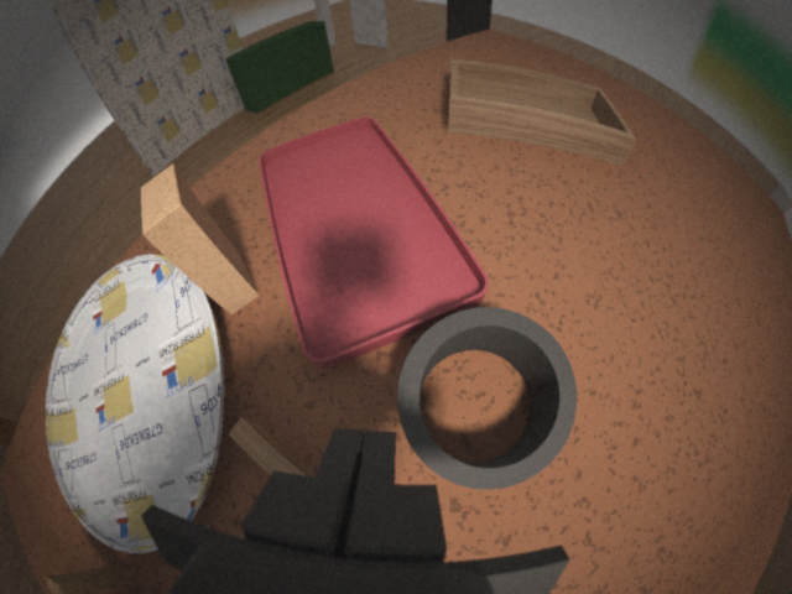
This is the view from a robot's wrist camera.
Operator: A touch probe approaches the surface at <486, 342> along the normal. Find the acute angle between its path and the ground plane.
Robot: 0 deg
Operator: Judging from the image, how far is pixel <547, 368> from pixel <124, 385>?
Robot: 33.8 cm
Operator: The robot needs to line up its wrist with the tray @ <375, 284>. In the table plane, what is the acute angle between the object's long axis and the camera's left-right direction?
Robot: 67 deg
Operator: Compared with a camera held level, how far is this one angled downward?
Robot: 64 deg
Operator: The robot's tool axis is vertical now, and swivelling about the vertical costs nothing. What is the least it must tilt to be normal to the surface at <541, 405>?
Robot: 90 deg
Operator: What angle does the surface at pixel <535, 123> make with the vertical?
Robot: 0 deg
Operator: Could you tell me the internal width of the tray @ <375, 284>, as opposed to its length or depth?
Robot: 13.2 cm
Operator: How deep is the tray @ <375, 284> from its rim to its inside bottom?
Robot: 1.4 cm
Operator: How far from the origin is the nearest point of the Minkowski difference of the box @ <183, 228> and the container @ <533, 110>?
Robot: 25.9 cm
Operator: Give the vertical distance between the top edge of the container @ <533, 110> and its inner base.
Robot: 3.6 cm
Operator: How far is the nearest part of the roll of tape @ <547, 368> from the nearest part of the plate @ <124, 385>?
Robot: 11.7 cm
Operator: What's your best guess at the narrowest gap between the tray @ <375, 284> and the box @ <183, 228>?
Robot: 2.6 cm
